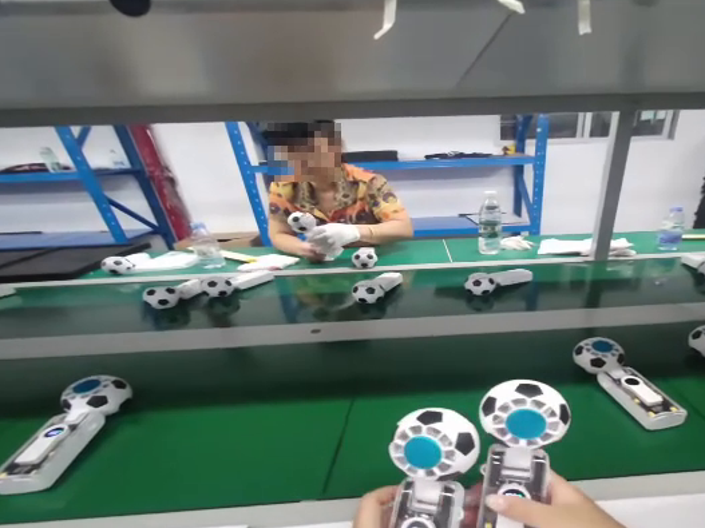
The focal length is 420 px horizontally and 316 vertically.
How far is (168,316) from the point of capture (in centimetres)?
97.5

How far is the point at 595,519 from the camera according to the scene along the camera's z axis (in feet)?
0.774

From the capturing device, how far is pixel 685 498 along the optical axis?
27.7 cm

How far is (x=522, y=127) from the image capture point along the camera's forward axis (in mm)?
3280

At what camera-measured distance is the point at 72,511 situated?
0.438m

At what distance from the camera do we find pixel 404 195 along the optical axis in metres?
3.651

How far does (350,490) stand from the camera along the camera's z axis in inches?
14.79
